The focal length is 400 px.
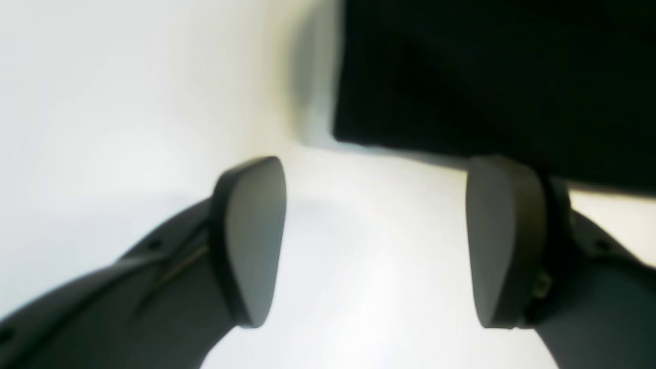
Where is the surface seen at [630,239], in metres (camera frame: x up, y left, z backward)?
(-0.023, -0.128, -0.151)

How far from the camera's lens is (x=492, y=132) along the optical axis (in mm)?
161

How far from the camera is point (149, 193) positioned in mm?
158

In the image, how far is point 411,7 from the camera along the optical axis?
172mm

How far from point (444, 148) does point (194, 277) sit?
4.40 inches

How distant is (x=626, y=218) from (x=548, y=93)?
0.208ft

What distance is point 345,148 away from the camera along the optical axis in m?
0.161

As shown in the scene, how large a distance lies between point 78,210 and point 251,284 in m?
0.095

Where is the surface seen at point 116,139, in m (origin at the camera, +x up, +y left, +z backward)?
(0.016, 0.077, -0.162)

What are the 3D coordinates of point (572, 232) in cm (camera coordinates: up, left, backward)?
(-1.0, -4.9, -7.4)

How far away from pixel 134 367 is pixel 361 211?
9.8 cm

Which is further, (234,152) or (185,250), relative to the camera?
(234,152)

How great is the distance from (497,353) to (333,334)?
0.208ft

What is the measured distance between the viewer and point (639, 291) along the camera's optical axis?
5.7 cm

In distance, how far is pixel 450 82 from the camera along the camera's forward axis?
0.165 m

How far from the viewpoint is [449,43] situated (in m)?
0.169

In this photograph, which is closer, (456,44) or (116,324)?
(116,324)

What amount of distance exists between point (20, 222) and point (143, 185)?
0.138 ft

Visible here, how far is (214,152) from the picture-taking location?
0.161 meters

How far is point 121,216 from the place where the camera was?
0.511ft
